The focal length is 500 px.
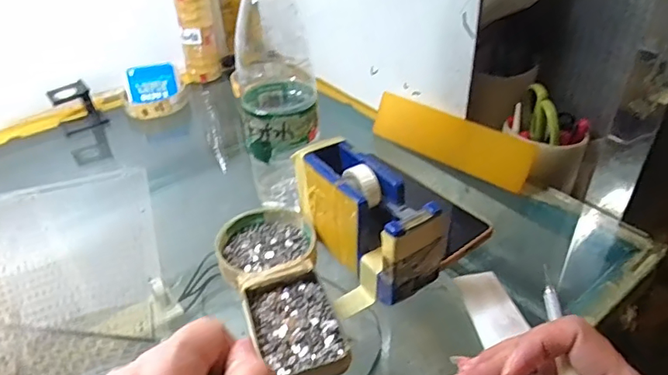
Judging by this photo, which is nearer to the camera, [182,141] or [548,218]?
[548,218]

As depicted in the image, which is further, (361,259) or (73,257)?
(73,257)

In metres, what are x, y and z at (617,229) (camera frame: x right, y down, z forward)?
(0.257, 0.038, 0.451)

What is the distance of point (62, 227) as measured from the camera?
0.481 m

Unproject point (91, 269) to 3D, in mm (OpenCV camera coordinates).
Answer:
(-209, 71, 431)

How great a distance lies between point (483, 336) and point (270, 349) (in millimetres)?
150

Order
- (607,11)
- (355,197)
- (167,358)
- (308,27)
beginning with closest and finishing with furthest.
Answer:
(167,358) < (355,197) < (607,11) < (308,27)

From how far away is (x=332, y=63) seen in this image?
0.688 m

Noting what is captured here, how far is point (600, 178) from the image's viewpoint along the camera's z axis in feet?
1.539

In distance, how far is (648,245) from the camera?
429mm

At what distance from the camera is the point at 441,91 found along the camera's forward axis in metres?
0.539

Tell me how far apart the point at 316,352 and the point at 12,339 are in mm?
231

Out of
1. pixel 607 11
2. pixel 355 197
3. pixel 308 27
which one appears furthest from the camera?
pixel 308 27

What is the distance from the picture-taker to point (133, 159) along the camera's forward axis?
27.93 inches

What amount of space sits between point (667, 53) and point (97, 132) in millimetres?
646

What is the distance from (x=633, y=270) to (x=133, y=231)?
1.440ft

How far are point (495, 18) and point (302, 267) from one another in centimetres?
34.3

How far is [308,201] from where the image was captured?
42.7 cm

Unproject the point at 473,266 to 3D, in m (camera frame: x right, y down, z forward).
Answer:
(0.180, 0.101, 0.642)

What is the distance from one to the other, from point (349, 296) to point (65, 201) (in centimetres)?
32.0

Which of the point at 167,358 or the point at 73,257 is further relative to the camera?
the point at 73,257

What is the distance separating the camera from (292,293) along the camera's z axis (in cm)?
39.0

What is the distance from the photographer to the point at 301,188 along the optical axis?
42.7 centimetres
